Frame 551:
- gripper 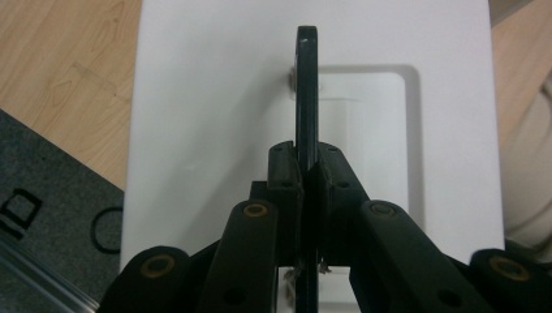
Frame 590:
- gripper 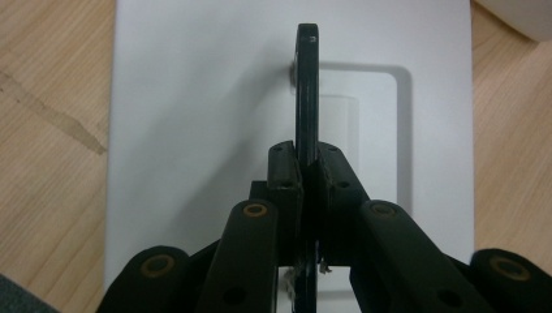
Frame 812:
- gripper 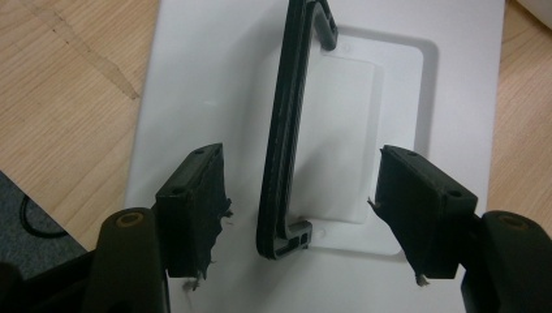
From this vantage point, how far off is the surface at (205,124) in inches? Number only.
5.6
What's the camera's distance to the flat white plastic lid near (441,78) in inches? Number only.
5.7
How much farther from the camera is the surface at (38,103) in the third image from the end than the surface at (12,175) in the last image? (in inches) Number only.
5.5
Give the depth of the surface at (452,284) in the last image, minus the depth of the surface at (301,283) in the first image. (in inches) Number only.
1.5
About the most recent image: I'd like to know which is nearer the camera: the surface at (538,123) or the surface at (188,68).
surface at (188,68)
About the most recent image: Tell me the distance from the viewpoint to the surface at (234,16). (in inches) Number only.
5.8
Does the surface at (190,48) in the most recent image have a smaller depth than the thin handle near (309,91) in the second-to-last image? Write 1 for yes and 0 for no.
0
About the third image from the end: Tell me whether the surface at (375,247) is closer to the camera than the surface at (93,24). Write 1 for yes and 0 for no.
1
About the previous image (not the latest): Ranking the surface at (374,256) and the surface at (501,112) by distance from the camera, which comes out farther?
surface at (501,112)
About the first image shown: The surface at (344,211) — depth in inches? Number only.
3.1
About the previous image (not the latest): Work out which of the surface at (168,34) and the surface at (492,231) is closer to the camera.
surface at (168,34)
